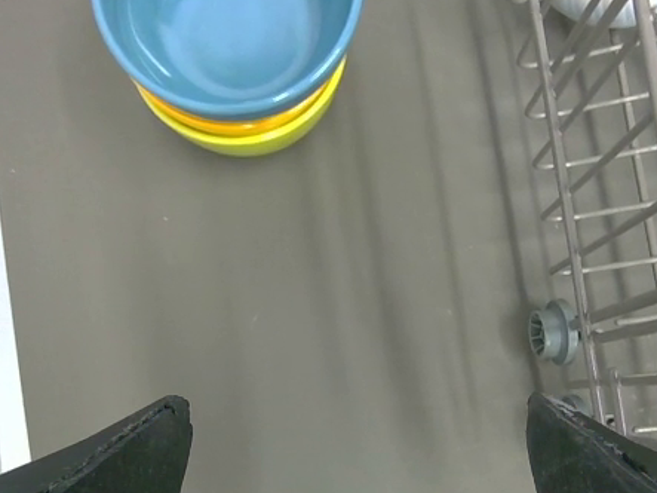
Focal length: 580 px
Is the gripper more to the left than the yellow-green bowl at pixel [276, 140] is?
no
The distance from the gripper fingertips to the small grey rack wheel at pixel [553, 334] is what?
roughly 7.7 inches
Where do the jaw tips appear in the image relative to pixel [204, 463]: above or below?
Above.
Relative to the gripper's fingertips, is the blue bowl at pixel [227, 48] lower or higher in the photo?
Higher.
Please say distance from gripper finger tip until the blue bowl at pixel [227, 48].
Roughly 8.4 inches.
